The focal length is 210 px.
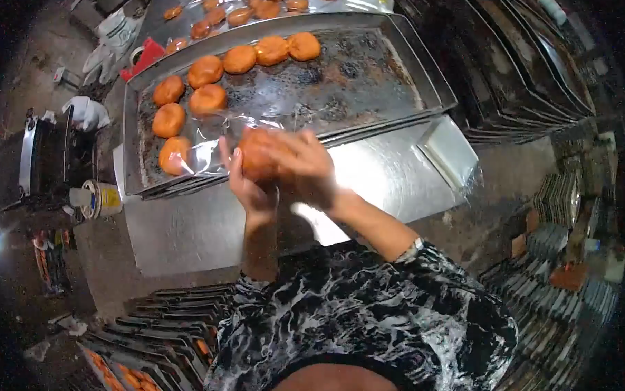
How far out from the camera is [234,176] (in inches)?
10.94

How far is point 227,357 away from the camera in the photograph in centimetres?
22.1

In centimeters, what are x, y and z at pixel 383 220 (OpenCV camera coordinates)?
(11.4, 4.0, 32.6)

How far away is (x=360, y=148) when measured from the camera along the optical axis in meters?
0.581

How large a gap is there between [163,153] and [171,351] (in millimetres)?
698

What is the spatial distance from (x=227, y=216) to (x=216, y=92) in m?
0.343

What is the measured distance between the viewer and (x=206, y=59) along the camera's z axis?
0.410m

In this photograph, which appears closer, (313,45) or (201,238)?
(313,45)

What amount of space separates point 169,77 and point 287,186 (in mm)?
454

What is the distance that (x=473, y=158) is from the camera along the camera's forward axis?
536mm

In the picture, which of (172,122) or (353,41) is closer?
(172,122)

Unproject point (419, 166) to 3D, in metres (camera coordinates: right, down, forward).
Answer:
(0.320, -0.087, 0.575)

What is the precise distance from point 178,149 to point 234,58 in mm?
269

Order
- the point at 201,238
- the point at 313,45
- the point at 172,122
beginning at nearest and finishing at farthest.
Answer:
the point at 172,122 < the point at 313,45 < the point at 201,238

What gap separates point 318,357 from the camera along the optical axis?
6.71 inches

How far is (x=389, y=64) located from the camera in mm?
511

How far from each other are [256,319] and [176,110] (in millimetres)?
465

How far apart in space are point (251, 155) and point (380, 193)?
0.409m

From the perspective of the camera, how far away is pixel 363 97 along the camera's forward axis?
0.492 meters

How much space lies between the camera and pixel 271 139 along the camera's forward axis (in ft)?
0.947

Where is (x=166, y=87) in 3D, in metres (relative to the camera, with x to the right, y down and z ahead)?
(-0.367, -0.274, 0.394)

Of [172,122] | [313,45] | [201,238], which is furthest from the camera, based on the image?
[201,238]
